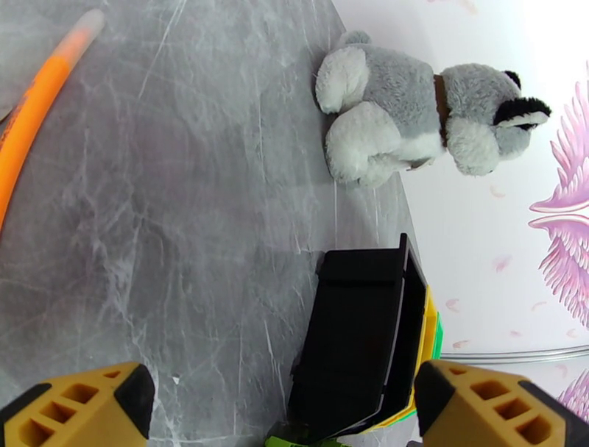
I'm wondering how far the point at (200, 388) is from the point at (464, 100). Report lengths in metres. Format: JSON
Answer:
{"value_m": 0.297}
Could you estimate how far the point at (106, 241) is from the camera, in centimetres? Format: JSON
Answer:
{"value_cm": 12.3}
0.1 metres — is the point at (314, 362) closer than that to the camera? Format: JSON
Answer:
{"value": false}
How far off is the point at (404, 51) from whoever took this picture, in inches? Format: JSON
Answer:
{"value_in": 15.2}
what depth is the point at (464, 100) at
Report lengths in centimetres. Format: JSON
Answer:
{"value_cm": 21.5}
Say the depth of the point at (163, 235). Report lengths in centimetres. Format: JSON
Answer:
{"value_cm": 15.0}
